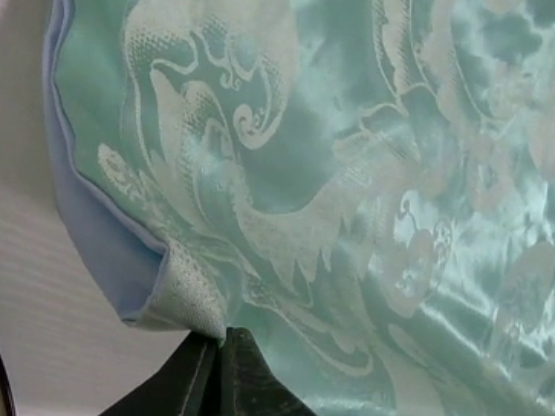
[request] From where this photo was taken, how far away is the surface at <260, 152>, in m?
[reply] About 0.264m.
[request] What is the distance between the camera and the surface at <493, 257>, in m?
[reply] About 0.414m.
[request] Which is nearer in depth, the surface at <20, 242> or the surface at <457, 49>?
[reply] The surface at <20, 242>.
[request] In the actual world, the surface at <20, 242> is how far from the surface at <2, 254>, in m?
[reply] About 0.007m.
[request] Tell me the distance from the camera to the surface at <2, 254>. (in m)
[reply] About 0.191m.
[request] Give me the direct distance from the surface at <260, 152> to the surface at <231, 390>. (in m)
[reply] About 0.176m.
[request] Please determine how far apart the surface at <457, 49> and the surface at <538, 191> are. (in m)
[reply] About 0.147m.
